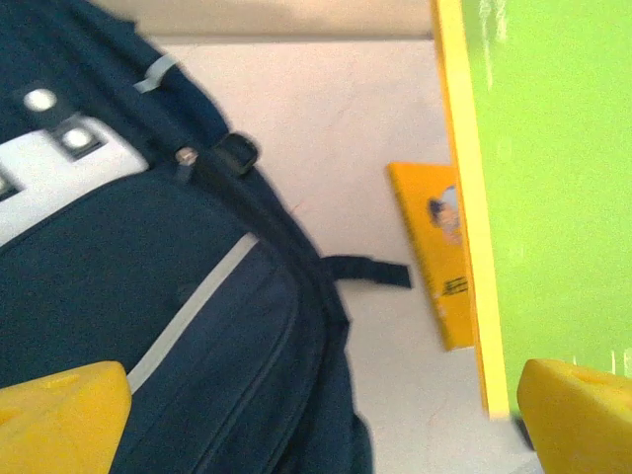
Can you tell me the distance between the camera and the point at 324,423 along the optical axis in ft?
0.726

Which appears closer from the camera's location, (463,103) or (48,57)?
(463,103)

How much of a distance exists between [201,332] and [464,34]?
0.654 ft

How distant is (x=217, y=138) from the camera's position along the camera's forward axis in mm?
309

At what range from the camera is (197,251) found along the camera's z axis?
243 mm

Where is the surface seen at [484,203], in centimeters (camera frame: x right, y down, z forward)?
(7.6, -1.5, 17.4)

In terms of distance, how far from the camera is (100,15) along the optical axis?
30.4 cm

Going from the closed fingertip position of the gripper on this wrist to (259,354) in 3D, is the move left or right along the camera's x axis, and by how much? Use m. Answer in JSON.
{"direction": "left", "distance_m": 0.035}

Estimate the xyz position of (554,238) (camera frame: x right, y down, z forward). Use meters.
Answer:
(0.111, 0.001, 0.179)

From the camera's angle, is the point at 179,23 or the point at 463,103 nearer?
the point at 463,103

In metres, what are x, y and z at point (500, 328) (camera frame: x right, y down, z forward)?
(0.088, 0.044, 0.184)

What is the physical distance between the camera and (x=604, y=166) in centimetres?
17.7

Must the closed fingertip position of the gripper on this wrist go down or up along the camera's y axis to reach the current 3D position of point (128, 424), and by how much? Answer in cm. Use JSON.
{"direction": "down", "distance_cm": 5.6}

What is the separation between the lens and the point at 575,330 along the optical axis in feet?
0.605

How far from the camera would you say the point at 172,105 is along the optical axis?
31.0 centimetres

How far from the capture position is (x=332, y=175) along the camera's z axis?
1.323ft

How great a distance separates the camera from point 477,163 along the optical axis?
0.172 m

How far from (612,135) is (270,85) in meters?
0.342

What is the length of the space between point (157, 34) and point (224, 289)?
33.4cm

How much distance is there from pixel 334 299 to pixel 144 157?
0.170 meters

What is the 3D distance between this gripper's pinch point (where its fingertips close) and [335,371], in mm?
158

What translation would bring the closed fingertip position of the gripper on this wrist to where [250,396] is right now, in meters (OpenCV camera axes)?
(-0.038, 0.053, 0.118)

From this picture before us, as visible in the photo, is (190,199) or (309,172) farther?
(309,172)

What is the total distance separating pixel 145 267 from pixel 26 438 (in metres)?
0.173

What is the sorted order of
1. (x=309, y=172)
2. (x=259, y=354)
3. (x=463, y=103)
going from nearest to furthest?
(x=463, y=103) → (x=259, y=354) → (x=309, y=172)

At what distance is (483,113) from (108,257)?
0.213 meters

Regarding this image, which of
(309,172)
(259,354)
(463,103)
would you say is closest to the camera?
(463,103)
